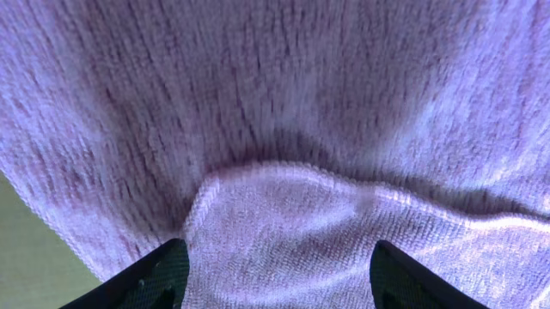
How far forward is the cloth at (161, 91), measured from the fingertips along where the gripper points? Answer in millimeters. Roughly is fine. Reply in plain English.
Answer:
Around 10 millimetres to go.
quick check: the cloth at (161, 91) left or right of the tool tip
Reply in plain English.
Answer:
My answer: left.
Determine the vertical component, in the gripper camera image, of the cloth at (161, 91)'s offset from the gripper's pointing line. Answer in millimeters. Roughly is fine. Reply in plain English.
Answer:
Approximately 53 millimetres up.
